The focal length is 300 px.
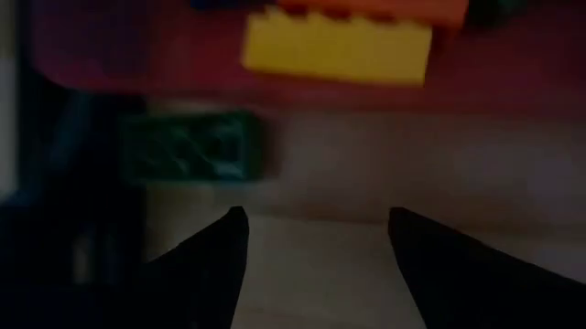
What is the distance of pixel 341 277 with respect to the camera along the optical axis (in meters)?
0.14

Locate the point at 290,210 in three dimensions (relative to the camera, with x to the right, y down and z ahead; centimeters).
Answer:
(-0.2, 2.1, 14.4)

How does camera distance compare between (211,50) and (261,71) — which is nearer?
(261,71)

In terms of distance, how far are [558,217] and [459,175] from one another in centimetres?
3.8

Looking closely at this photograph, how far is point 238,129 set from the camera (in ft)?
0.44

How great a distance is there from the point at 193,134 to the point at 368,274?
0.10 metres

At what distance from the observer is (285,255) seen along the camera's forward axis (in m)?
0.15

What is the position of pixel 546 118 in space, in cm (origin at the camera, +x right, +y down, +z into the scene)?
(9.7, -1.9, 11.3)

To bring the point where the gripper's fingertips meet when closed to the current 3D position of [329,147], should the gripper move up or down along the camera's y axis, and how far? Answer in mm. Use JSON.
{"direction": "up", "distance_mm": 28}

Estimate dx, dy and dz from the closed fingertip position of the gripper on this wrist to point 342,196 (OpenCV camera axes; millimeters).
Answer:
(12, -6, 27)

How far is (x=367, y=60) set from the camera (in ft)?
0.32

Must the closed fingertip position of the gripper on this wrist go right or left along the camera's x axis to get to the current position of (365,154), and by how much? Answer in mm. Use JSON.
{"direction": "right", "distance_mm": 22}

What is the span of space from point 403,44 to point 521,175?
0.240 feet

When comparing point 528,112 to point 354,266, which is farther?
point 354,266

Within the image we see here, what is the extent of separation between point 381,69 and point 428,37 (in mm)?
17

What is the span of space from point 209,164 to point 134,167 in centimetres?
4.5

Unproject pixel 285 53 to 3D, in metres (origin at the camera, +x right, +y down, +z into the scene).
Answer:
(-0.003, -0.040, 0.105)

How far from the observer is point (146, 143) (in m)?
0.15

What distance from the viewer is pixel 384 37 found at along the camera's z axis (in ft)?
0.31

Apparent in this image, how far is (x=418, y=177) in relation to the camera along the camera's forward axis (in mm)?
127

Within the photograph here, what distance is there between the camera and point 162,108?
0.16 m

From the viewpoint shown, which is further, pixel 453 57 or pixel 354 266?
pixel 354 266

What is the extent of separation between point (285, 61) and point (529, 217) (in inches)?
4.44

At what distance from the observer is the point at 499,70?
0.11m

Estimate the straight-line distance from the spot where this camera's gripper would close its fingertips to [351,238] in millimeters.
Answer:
34
